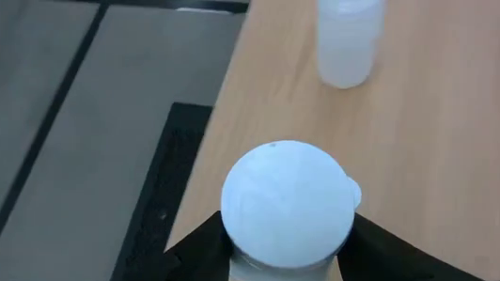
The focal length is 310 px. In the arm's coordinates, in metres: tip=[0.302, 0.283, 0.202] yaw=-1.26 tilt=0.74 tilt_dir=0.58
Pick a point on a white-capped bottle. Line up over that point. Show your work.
White-capped bottle: at (288, 203)
Going straight down, the gripper lands at: (280, 225)
Offset right in the picture ≈ 0.006 m
Offset up in the picture ≈ 0.000 m
Picture right, in the arm's axes = (cos(yaw), sin(yaw)) = (cos(-1.26), sin(-1.26)) = (0.306, -0.952)
Picture up, in the arm's axes = (-sin(yaw), cos(yaw)) = (0.952, 0.306)
Move = offset right * picture right + offset up * picture up = 0.006 * (0.306, -0.952) + 0.000 * (0.952, 0.306) = (0.002, -0.006) m
Target = tip + move = (0.302, 0.283) + (0.002, -0.006) = (0.304, 0.277) m
Length of the move = sqrt(0.002^2 + (-0.006)^2) = 0.006 m
Already lined up (within 0.02 m)? 0.006 < 0.02, so yes
